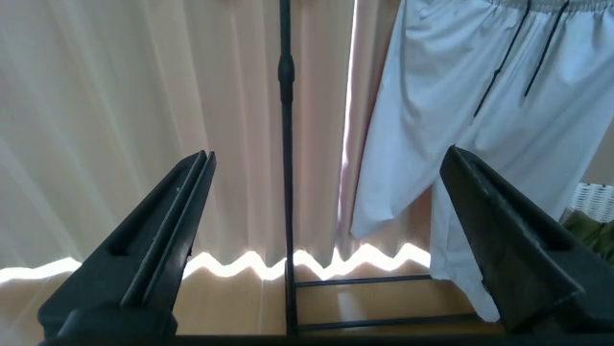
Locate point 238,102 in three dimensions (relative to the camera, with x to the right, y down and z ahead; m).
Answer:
(-0.168, -0.187, 0.840)

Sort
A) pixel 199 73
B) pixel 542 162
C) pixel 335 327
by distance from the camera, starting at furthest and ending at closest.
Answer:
1. pixel 335 327
2. pixel 199 73
3. pixel 542 162

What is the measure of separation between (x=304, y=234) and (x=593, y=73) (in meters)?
0.904

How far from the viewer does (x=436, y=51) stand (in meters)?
0.663

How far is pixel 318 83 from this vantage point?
32.68 inches

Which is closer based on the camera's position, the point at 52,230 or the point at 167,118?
the point at 167,118

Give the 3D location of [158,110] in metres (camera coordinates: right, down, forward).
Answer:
(-0.391, -0.171, 0.860)

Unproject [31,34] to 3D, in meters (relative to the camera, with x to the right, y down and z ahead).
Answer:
(-0.629, -0.322, 0.732)

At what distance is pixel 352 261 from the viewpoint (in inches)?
47.96

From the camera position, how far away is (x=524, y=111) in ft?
1.959

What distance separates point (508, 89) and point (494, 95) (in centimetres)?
2.6

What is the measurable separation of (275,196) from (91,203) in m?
0.623

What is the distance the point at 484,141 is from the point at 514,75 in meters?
0.149

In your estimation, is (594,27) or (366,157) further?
(366,157)

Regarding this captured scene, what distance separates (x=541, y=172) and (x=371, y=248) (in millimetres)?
700

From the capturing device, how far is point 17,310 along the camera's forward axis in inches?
44.58

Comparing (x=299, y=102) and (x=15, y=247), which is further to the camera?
(x=15, y=247)

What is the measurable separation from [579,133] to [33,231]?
161.9 cm

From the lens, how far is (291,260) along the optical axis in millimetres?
918

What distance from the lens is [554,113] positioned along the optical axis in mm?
558

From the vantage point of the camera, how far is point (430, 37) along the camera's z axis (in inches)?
26.20

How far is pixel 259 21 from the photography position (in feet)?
2.292

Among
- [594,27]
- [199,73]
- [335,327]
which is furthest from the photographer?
[335,327]
